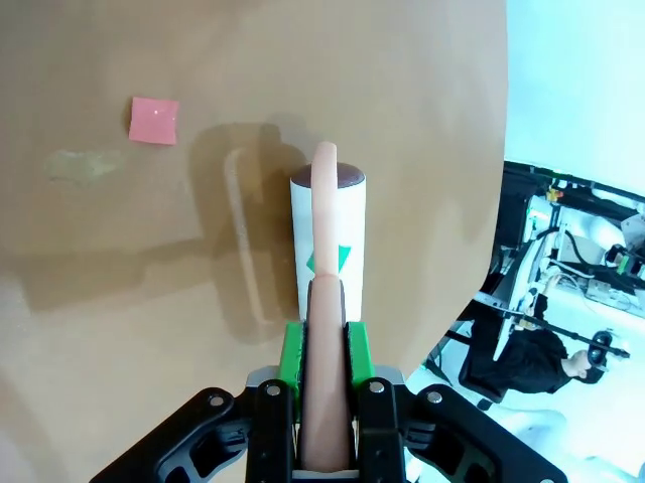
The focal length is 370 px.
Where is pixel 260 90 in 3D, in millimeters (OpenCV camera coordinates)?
(-32, -82, 176)

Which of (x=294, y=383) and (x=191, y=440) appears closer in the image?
(x=191, y=440)

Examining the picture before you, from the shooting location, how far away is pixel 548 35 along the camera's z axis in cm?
90.1

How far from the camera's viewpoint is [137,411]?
16.8cm

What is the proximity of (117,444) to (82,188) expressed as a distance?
5.50 inches

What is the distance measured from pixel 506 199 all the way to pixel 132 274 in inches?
60.32

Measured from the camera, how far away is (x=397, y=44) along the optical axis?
0.254 meters

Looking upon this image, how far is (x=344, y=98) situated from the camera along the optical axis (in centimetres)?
22.6

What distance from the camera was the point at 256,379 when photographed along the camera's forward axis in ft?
0.373

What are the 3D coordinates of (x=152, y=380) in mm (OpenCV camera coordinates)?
(-90, 72, 172)

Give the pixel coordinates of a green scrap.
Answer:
[344,256]

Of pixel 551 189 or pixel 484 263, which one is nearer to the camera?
pixel 484 263

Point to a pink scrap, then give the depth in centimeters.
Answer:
[153, 121], 13.9 centimeters

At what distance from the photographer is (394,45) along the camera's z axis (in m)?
0.250

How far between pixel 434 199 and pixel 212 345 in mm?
275

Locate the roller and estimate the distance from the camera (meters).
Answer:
(328, 231), 0.155 meters

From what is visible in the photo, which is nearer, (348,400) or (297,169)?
(348,400)

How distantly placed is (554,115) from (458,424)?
4.225 ft

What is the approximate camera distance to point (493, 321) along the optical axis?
1875mm

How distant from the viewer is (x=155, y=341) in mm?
169
